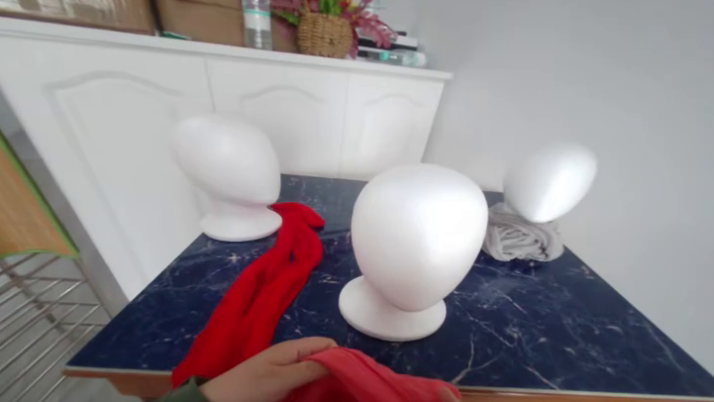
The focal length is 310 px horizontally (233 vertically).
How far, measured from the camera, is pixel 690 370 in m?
0.39

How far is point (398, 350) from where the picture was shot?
0.38 m

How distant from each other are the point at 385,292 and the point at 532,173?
0.48 meters

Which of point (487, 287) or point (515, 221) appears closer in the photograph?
point (487, 287)

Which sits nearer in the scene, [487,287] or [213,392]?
[213,392]

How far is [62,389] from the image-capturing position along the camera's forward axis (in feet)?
3.36

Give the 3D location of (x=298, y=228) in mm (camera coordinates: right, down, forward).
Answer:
(-124, 81, 665)

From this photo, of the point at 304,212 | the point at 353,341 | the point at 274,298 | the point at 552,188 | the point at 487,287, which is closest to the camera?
the point at 353,341

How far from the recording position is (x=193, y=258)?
0.55 m

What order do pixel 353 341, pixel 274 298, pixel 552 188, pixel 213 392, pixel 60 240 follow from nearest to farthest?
pixel 213 392, pixel 353 341, pixel 274 298, pixel 552 188, pixel 60 240

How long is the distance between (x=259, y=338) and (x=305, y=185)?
631mm

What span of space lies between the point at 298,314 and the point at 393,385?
0.24 m

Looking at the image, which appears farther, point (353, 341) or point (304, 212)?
point (304, 212)

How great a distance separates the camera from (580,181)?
1.980 ft

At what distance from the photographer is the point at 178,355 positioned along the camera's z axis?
1.120 feet

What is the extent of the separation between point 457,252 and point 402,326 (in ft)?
0.55

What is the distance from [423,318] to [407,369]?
0.275 feet

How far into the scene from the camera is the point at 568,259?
659mm

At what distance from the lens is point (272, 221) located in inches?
25.77

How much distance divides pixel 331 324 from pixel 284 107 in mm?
816

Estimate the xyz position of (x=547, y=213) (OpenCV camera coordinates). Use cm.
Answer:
(37.3, 3.4, 60.2)

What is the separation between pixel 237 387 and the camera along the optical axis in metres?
0.22

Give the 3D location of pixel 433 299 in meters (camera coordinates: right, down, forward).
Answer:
(0.083, 0.141, 0.320)
